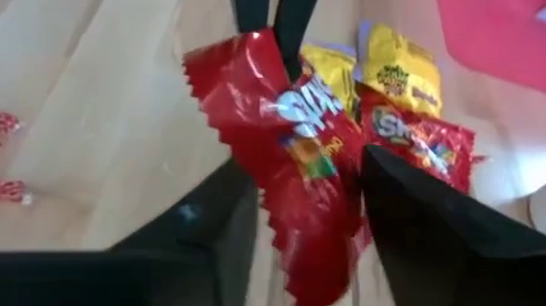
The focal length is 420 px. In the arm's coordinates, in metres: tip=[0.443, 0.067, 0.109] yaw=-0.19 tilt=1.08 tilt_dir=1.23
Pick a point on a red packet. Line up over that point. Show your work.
Red packet: pixel (290, 133)
Where the gripper would land: (321, 168)
Error right in the image ≈ -0.015 m
Error up in the image ≈ -0.006 m (measured in the arm's xy plane; from this camera angle, the point appears above the landing spot)
Image right, in the arm's axes = (cos(yaw), sin(yaw)) = (cos(-0.19), sin(-0.19)) = (0.982, -0.189)
Image up, in the arm's axes = (-sin(yaw), cos(yaw)) = (0.189, 0.982)
Move = error right × image right + error up × image up = -0.015 × (0.982, -0.189) + (-0.006) × (0.189, 0.982) = (-0.016, -0.003) m
New position = tip + move = (0.443, 0.067) + (-0.016, -0.003) = (0.427, 0.064) m
Distance to move = √((-0.016)² + (-0.003)²) = 0.016 m
Lined up to begin with (within 0.02 m)? 0.016 < 0.02, so yes
